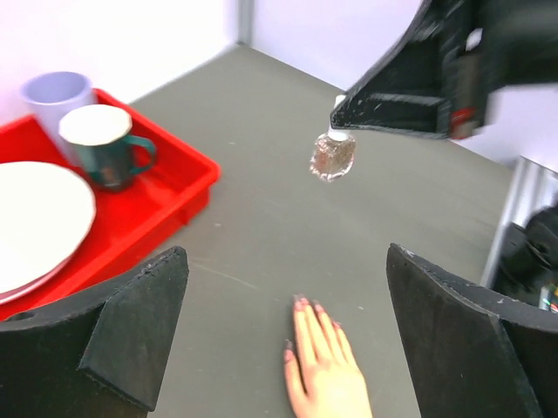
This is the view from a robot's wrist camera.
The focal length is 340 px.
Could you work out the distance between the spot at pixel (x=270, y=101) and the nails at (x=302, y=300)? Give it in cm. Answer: They're about 46.0 centimetres apart.
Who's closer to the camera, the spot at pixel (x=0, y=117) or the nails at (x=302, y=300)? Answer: The nails at (x=302, y=300) are closest.
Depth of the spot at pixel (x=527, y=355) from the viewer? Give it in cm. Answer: It's roughly 6.1 centimetres from the lens.
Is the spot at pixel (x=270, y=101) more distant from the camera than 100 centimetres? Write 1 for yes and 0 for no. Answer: 0
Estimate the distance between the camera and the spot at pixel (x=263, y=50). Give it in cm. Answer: About 90.0 centimetres.
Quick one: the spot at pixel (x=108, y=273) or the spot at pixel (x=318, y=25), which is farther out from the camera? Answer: Probably the spot at pixel (x=318, y=25).
